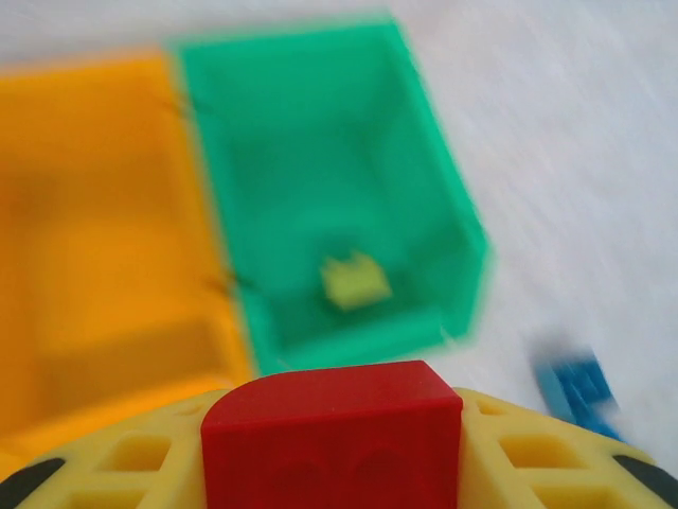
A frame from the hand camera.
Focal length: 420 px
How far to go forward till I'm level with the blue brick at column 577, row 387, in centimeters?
Around 12.0 centimeters forward.
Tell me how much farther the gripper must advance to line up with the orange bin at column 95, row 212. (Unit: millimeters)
168 millimeters or so.
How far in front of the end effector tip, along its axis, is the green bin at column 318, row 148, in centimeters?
I'd say 21.6 centimeters.
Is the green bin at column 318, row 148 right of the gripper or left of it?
From what I can see, left.
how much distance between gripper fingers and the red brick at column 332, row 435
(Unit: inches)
1.1 inches away.
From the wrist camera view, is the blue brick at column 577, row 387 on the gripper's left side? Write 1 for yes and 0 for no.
0
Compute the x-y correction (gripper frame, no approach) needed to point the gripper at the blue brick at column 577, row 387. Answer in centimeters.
Move the gripper 14.7 centimeters right and 10.8 centimeters down.
